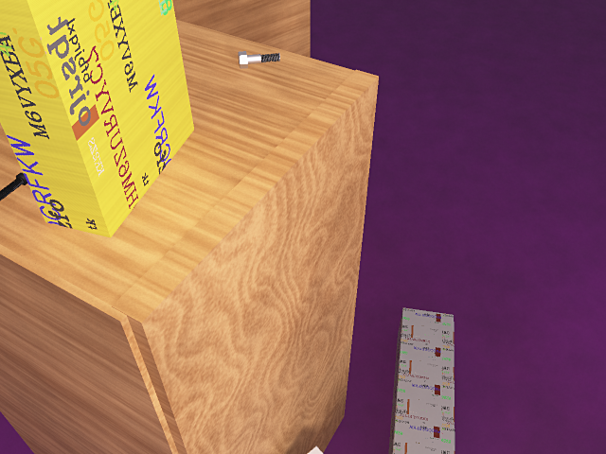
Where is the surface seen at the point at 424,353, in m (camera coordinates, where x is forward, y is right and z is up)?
(0.678, 0.147, -0.153)

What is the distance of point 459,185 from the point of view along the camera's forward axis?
0.991 m

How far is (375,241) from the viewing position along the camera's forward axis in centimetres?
89.5

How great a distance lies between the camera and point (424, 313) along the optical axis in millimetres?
719

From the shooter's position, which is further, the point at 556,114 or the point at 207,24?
the point at 556,114

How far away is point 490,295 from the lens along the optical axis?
817mm

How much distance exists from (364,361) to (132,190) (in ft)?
1.760

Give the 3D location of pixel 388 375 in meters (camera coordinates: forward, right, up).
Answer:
(0.725, 0.111, -0.192)

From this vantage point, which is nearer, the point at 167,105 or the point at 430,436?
the point at 167,105

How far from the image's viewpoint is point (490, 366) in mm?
734

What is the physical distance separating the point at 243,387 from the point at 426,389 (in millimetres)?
355

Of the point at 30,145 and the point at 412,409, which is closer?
the point at 30,145

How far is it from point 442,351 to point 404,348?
0.149 ft

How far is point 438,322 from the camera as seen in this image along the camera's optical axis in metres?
0.710

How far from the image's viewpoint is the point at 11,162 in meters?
0.299

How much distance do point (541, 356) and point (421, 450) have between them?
25.2 centimetres

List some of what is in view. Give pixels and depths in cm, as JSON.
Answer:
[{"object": "bolt", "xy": [7, 190], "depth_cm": 27.6}]

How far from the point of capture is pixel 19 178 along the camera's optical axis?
0.281 metres
